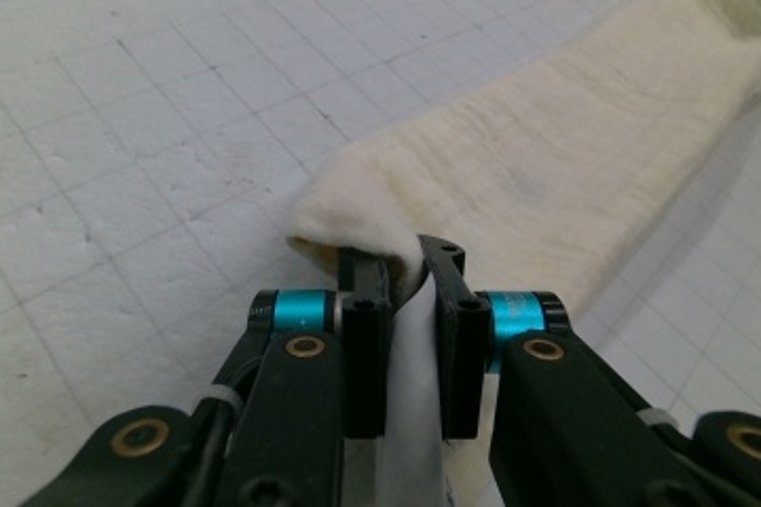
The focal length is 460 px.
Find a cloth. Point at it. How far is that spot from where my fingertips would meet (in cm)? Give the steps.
Where the fingertips would meet: at (395, 278), depth: about 11.2 cm
Cloth: at (537, 172), depth: about 15.3 cm
Forward = object depth - fingertip depth = 15.3 - 11.2 = 4.1 cm
Right of the fingertips: about 5.2 cm
Down from the fingertips: about -3.3 cm
Total distance = sqrt(forward^2 + right^2 + down^2) = sqrt(4.1^2 + 5.2^2 + (-3.3)^2) = 7.4 cm
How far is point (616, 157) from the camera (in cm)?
16.3
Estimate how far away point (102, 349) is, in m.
0.10
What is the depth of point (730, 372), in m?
0.14
